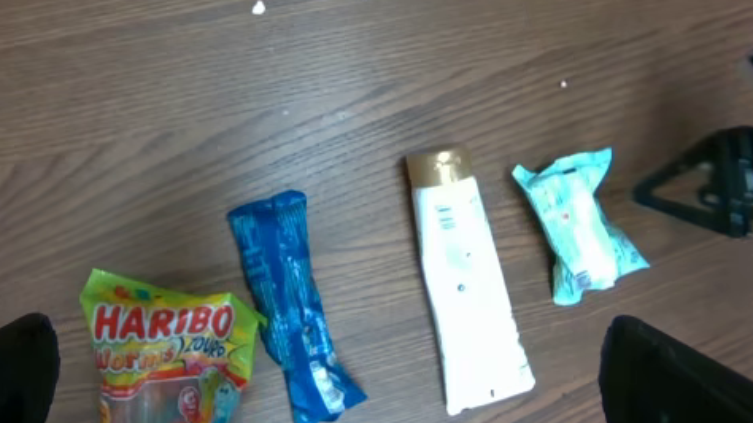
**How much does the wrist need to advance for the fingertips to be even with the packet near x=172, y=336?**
About 7.9 in along the axis.

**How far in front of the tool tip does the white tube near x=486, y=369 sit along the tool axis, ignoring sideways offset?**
Still 9.0 in.

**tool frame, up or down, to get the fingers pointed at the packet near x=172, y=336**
Shift down.

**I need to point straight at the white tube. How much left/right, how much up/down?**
Approximately 5.2 in right and 10.2 in down.

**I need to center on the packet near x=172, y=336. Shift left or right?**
Left!

